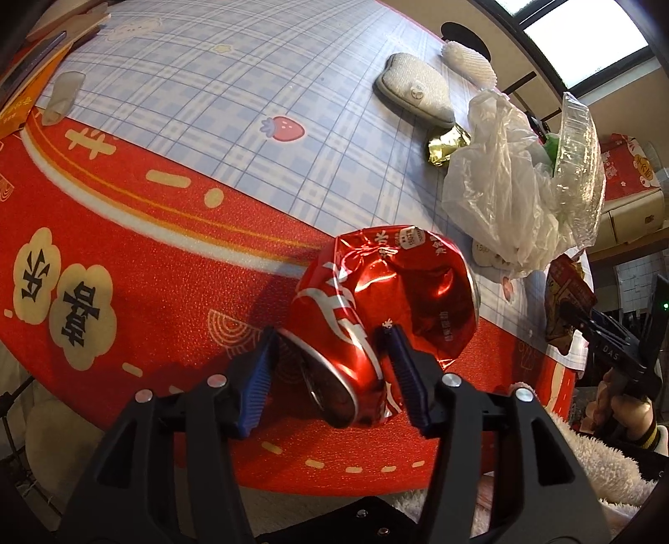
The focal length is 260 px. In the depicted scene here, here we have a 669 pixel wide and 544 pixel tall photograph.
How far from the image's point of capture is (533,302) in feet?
0.834

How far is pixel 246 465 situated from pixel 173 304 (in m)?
0.095

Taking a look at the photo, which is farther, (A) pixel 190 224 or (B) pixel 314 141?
(B) pixel 314 141

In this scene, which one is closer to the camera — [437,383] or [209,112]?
[437,383]

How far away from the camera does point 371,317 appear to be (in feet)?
0.362

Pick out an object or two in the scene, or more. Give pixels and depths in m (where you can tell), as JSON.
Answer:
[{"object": "gold foil scrap", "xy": [445, 144], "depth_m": 0.209}, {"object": "grey pouch", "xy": [414, 94], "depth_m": 0.193}, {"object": "white foam net", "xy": [468, 63]}, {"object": "crushed red soda can", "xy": [389, 293], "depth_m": 0.115}, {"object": "round table", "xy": [209, 105], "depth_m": 0.137}]

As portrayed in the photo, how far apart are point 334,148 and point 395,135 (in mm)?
70

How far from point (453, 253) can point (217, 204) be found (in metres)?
0.124

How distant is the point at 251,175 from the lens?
14.0 centimetres

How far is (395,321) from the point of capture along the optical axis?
11.8 centimetres

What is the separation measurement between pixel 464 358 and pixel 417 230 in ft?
0.427

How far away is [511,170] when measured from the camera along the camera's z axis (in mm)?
150

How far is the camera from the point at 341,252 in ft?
0.352

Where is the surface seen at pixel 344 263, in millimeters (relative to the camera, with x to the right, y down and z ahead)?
(4, -2, 106)

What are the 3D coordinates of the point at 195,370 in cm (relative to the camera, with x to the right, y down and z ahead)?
(-6.9, 5.1, 10.7)

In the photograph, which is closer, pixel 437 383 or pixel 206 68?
pixel 437 383

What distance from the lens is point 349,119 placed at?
183 millimetres

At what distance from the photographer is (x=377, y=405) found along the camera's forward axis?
94mm
